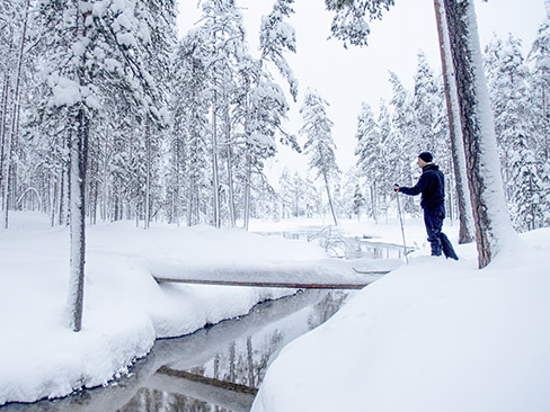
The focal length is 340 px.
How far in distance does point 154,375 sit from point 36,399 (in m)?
2.02

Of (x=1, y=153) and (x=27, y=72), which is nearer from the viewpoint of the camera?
(x=1, y=153)

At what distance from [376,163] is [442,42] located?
28708 mm

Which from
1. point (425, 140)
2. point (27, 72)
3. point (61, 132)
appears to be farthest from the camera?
point (425, 140)

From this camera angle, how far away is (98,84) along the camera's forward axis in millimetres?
7157

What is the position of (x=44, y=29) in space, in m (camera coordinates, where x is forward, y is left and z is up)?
(7.16, 5.10, 3.89)

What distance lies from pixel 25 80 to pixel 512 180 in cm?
3155

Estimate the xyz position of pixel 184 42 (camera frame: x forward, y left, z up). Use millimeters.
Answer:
(18934, 5192, 9309)

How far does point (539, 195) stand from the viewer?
1959cm

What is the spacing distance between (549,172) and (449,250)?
1996cm

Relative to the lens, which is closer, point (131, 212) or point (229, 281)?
point (229, 281)

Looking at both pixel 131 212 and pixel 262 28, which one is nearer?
pixel 262 28

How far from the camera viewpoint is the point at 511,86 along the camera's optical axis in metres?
24.9

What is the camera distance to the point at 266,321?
10.2 metres

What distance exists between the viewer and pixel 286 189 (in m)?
78.3

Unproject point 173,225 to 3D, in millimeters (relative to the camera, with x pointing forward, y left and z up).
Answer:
(25392, 7850, -1510)

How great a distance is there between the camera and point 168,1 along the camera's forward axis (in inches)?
497

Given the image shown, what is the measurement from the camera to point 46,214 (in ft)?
110

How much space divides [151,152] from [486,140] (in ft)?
73.1

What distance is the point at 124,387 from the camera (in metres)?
6.10

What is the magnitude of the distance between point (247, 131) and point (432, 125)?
70.5 feet

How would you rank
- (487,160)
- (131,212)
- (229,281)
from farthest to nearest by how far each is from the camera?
(131,212) > (229,281) > (487,160)

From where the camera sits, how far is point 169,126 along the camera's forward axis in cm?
828
